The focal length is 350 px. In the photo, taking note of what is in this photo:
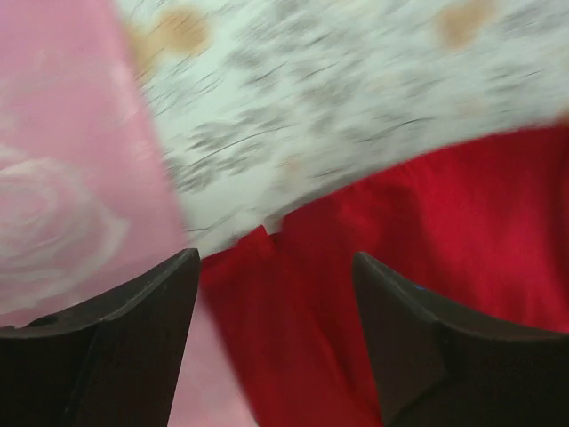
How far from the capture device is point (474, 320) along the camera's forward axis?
0.253ft

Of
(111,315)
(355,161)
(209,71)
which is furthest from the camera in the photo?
(355,161)

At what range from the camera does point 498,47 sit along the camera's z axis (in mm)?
352

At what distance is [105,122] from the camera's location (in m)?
0.202

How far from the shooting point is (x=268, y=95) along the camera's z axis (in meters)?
0.249

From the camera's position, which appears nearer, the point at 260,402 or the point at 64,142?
the point at 64,142

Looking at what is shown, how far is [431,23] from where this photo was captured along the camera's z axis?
317 millimetres

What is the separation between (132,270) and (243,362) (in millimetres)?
90

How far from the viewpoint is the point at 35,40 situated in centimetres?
18.9

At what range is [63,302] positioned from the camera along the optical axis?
19.1 cm

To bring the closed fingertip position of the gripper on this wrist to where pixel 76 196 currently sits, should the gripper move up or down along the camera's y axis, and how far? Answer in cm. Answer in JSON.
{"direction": "up", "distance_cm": 3.0}

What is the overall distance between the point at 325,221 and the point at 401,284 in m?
0.128

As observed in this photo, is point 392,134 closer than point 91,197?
No

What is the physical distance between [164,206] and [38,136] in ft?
0.251

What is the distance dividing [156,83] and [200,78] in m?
0.029

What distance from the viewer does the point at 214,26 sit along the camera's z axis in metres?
0.235

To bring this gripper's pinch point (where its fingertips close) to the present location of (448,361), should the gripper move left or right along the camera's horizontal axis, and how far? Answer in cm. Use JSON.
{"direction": "right", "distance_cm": 2.7}

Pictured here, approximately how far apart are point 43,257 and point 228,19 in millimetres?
191

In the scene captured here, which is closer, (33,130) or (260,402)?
(33,130)

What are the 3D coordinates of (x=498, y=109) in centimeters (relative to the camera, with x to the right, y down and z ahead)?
(22.4, -10.8, 35.0)

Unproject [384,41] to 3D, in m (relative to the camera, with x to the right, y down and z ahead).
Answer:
(0.091, -0.149, 0.293)

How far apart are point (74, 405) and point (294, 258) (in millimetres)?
176

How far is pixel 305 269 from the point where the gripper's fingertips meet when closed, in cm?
8.1

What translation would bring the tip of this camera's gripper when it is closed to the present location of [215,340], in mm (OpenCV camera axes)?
(-38, 61, 72)

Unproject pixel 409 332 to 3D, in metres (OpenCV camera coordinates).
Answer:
(0.026, 0.023, 0.068)

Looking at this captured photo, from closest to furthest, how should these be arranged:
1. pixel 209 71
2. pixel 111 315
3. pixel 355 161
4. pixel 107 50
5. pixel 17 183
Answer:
pixel 111 315 < pixel 17 183 < pixel 107 50 < pixel 209 71 < pixel 355 161

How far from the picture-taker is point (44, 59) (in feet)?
0.627
